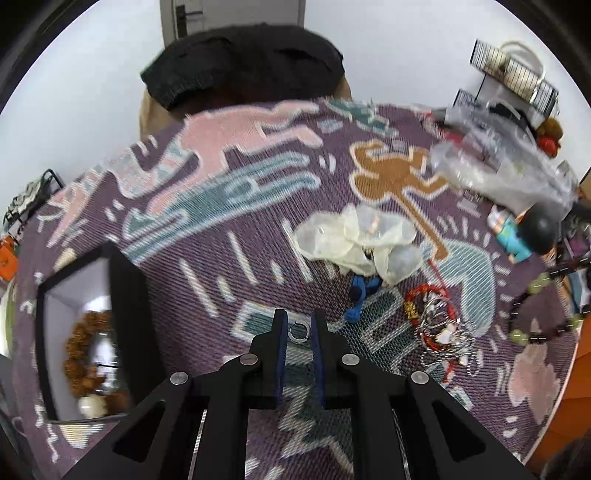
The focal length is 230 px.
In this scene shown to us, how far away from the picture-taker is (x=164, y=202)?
0.689 feet

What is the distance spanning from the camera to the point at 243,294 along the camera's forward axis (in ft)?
0.545

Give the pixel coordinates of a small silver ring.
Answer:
(299, 331)

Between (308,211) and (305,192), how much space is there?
25mm

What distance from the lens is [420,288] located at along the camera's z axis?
0.170 meters

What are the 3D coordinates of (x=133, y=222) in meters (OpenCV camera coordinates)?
(-0.176, -0.037, 0.195)

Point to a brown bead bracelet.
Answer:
[79,354]

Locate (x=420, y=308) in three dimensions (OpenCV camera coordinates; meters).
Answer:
(0.101, 0.042, 0.165)

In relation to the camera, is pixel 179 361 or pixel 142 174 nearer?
pixel 179 361

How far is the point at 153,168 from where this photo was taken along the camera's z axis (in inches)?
9.41

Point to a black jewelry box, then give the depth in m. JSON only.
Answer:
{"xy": [127, 310], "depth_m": 0.113}

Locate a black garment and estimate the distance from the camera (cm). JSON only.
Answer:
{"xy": [243, 74], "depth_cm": 37.0}

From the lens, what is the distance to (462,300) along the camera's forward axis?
17.1 cm

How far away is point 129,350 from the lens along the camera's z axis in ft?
0.312

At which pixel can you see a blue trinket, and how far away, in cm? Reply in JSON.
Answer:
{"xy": [360, 295], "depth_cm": 16.1}

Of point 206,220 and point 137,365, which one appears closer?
point 137,365

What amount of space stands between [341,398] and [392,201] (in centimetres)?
21.1

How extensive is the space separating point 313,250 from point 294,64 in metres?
0.458

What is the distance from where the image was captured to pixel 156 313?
0.152 metres

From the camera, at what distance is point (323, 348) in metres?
0.087

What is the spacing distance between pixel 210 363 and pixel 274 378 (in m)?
0.090

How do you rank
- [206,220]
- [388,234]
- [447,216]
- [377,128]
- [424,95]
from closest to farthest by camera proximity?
[388,234]
[206,220]
[447,216]
[377,128]
[424,95]
